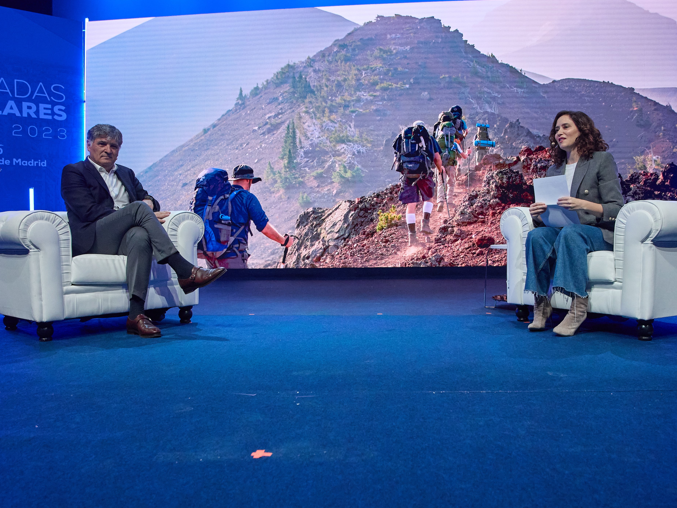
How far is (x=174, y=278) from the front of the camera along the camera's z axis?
137 inches

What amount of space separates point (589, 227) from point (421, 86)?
14.0 feet

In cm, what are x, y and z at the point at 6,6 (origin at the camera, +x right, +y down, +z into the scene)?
(-353, -263, 662)

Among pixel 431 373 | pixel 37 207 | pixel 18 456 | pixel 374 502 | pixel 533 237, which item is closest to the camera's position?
pixel 374 502

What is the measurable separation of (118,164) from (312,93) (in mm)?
3943

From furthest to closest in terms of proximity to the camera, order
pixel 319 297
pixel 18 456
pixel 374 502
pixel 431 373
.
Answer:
pixel 319 297, pixel 431 373, pixel 18 456, pixel 374 502

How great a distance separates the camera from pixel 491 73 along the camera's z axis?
6.71 meters

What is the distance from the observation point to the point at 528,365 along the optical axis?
2184 mm

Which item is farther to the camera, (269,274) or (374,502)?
(269,274)

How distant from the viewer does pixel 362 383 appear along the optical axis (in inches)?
77.5

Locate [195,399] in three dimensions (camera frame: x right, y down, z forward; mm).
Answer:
(-426, 436, 1816)

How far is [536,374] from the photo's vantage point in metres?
2.05

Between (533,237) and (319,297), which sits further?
(319,297)

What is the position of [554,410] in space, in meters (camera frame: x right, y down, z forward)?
(0.59, 0.43, 1.61)

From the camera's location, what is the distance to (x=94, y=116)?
277 inches

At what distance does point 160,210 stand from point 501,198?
12.1ft

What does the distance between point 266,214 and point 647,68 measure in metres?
4.55

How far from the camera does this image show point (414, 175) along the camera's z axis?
666 cm

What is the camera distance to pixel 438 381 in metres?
1.97

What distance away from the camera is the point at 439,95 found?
22.1 ft

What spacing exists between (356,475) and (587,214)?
2.24 metres

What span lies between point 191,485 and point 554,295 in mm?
2349

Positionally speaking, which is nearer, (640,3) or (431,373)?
(431,373)
